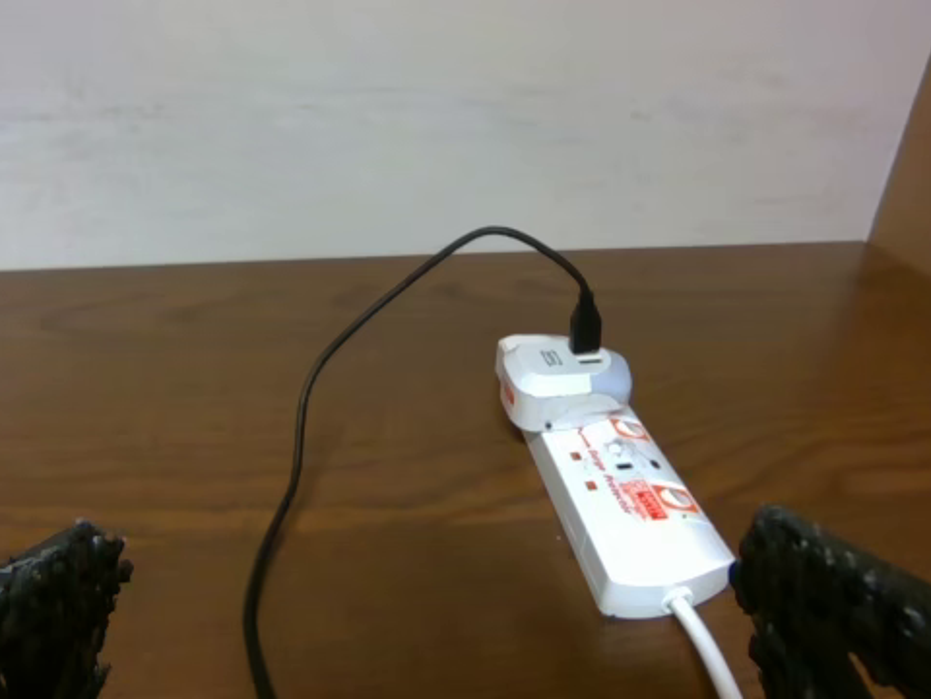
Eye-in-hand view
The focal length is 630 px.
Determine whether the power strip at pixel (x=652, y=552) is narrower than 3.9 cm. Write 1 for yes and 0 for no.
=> 0
